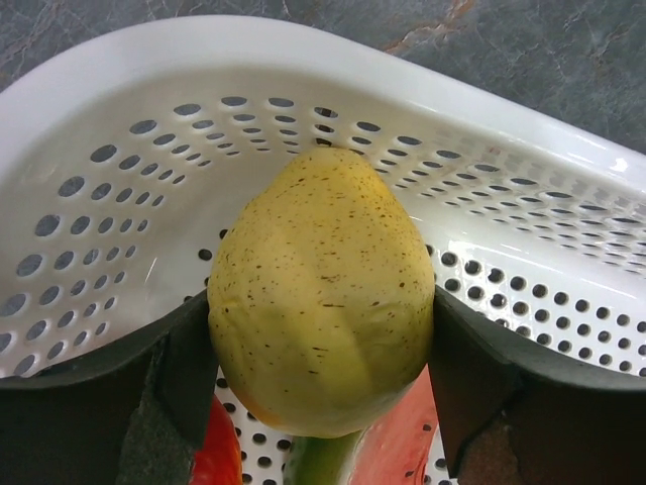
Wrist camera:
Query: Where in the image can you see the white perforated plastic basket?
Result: (131, 61)
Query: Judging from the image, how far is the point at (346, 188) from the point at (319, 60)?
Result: roughly 1.5 inches
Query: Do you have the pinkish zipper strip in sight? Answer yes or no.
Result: no
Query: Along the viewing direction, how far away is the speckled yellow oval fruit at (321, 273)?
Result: Depth: 4.0 inches.
